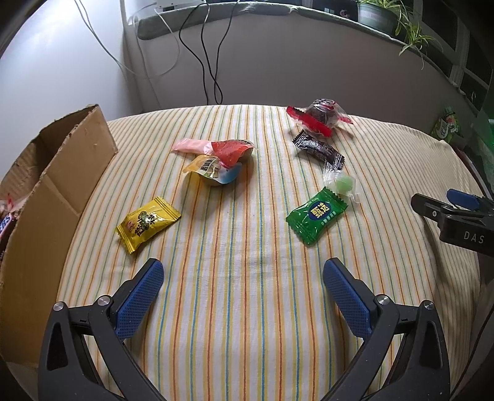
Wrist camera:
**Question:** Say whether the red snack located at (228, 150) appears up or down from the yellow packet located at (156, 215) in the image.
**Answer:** Up

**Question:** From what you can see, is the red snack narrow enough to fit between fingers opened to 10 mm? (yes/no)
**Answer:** No

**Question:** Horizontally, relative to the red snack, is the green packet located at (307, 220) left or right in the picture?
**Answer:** Right

